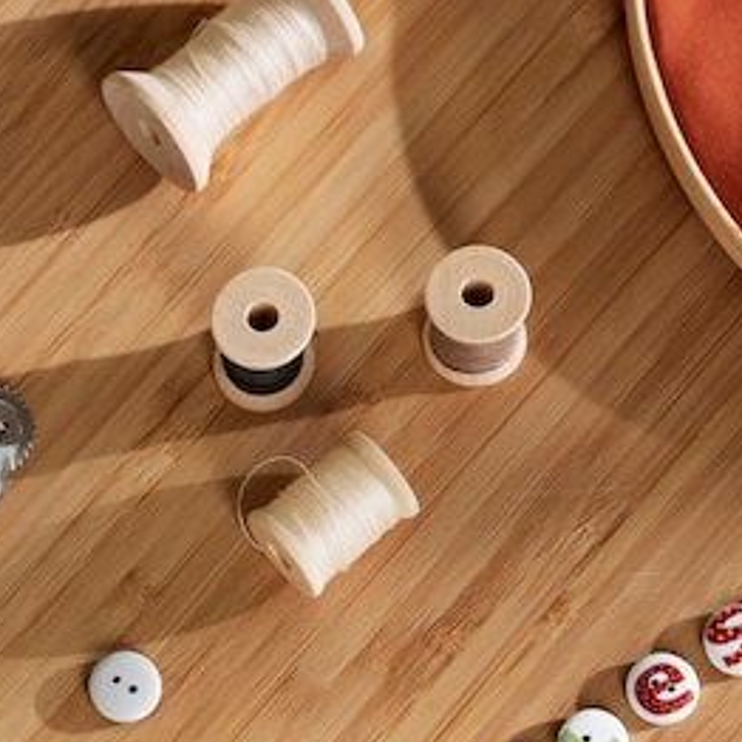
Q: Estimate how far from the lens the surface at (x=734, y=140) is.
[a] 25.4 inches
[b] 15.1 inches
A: [a]
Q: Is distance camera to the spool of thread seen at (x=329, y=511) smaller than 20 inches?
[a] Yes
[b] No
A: [b]
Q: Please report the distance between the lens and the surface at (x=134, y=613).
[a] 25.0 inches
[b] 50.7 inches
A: [a]
